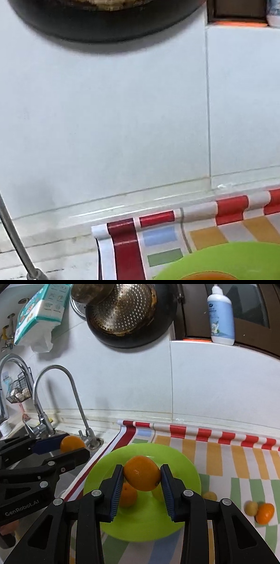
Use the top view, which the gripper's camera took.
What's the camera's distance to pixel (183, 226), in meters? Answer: ~0.348 meters
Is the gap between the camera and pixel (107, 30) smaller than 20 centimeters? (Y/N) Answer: N
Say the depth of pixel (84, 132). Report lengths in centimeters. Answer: ~31.8 centimeters
